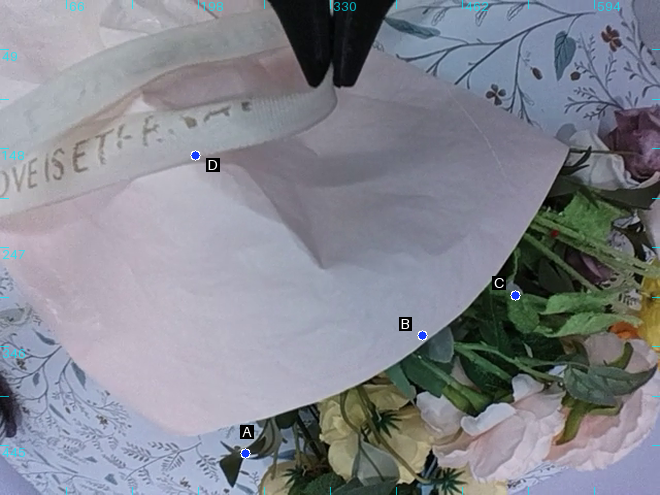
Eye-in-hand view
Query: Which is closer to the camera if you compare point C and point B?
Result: Point B
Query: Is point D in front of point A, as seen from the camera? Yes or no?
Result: Yes
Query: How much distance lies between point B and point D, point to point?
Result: About 86 millimetres
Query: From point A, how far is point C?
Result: About 175 millimetres
